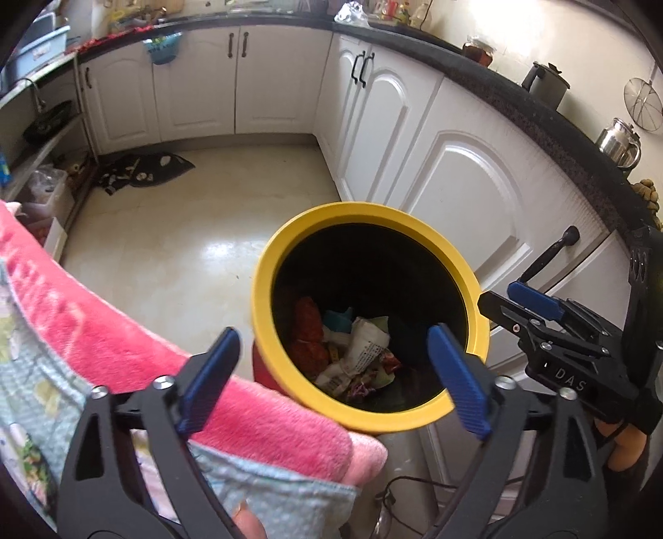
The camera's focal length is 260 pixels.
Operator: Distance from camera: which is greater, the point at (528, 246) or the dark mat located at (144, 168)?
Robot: My answer is the dark mat located at (144, 168).
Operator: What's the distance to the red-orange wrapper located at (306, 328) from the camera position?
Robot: Maybe 37.8 cm.
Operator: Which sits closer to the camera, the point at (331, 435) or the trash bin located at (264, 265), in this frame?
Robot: That would be the point at (331, 435).
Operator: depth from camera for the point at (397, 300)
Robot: The point at (397, 300) sits about 41.0 cm away.
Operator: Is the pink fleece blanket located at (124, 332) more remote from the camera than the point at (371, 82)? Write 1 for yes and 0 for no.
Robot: 0
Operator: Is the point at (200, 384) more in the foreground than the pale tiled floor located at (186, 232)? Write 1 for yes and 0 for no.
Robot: 1
